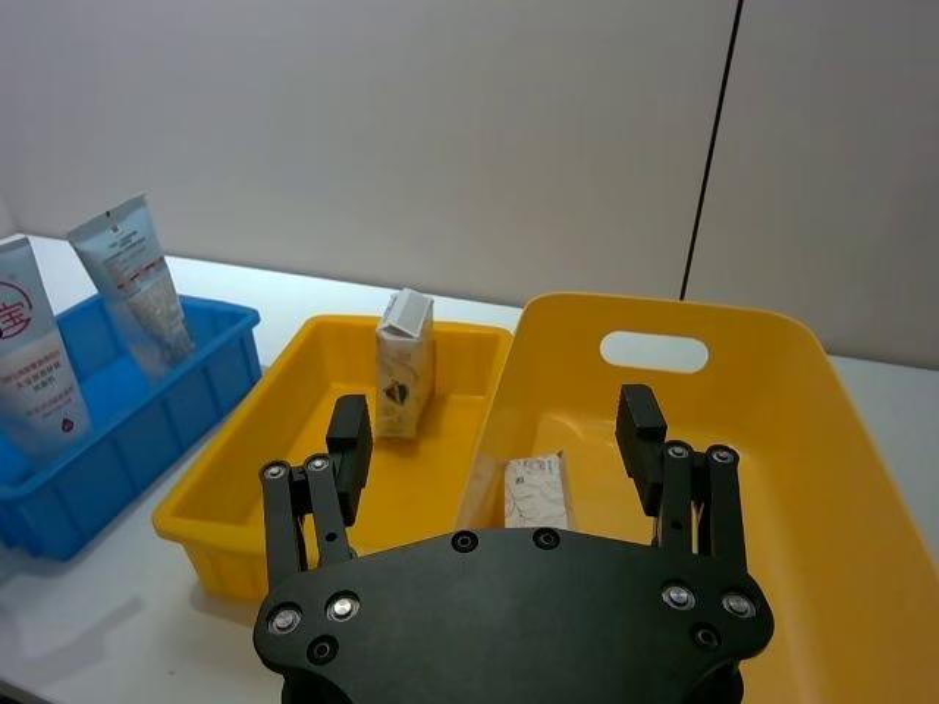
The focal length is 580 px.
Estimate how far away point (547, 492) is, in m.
0.342
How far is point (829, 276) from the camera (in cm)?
55.5
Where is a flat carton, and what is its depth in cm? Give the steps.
Position in the image: (536, 492)
Opposite edges: (505, 492), (565, 492)
Size in pixels = 565 − 505 = 60 px
True size ≈ 3.6 cm
Depth = focal length × true size / size in pixels = 580 × 3.6 / 60 = 34.8 cm
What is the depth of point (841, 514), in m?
0.316
